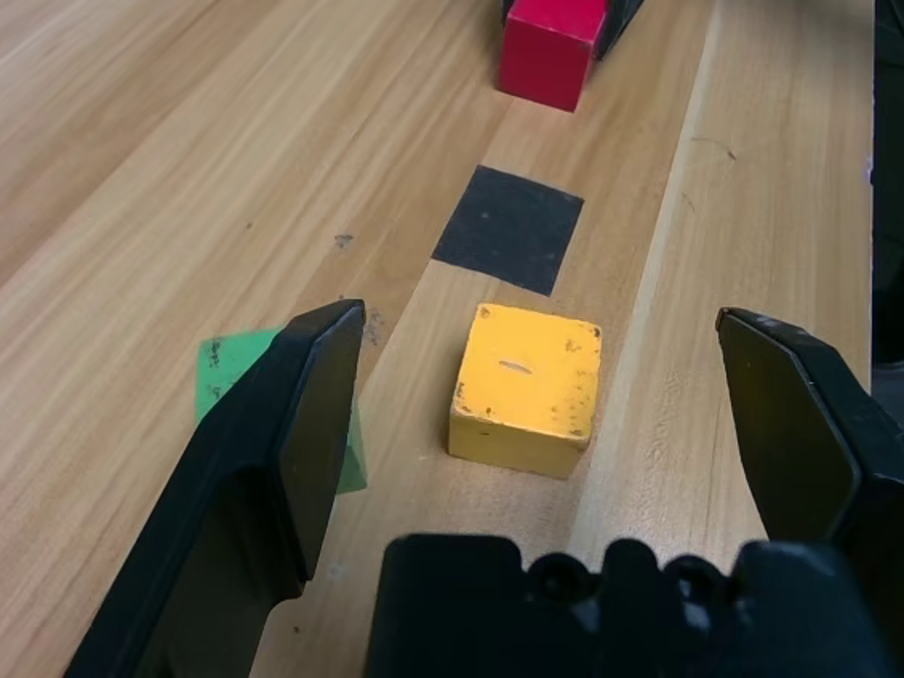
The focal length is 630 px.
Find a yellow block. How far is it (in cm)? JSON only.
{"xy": [524, 402], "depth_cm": 17.4}
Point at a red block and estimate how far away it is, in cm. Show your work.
Pixel: (556, 18)
Edge pixels: (506, 27), (592, 53)
Apparent size = √((592 − 506)² + (53 − 27)²) = 90 px
Physical size ≈ 3.9 cm
Depth = focal length × physical size / apparent size = 630 × 3.9 / 90 = 27.3 cm
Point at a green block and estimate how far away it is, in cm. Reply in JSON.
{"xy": [224, 357], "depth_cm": 17.1}
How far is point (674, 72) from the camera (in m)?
0.319
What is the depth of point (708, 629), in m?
0.055
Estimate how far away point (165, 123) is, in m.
0.274
